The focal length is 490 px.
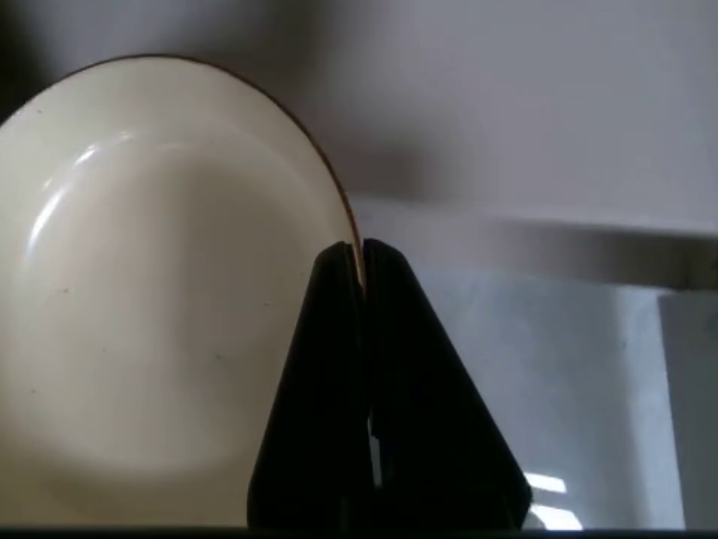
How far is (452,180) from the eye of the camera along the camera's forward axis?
232 millimetres

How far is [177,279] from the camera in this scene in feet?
0.504

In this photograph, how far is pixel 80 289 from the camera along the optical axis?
0.157m

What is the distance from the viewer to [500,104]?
22.9 centimetres

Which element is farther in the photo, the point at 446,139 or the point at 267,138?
the point at 446,139

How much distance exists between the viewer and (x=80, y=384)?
15.5 centimetres

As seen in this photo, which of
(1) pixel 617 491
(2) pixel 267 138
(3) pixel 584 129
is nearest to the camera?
(2) pixel 267 138

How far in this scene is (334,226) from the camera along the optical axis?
136mm

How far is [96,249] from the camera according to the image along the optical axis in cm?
15.6

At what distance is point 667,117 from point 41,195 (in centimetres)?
25.0

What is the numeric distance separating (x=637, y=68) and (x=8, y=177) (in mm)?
253

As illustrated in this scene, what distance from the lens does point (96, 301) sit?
6.16 inches

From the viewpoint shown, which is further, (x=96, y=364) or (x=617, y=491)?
(x=617, y=491)

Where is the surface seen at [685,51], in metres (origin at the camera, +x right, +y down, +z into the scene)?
(0.140, -0.094, 0.218)

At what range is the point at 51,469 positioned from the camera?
147 mm

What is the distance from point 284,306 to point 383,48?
0.153m

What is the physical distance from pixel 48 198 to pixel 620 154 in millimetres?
229

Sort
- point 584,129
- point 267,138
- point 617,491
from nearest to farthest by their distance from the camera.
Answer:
1. point 267,138
2. point 584,129
3. point 617,491

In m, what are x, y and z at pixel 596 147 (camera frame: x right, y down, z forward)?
(0.104, -0.054, 0.222)

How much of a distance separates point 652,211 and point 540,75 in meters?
0.077

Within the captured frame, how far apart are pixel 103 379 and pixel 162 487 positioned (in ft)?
0.130

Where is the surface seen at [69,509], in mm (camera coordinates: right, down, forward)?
(-90, 74, 144)

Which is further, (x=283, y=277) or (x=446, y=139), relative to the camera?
(x=446, y=139)
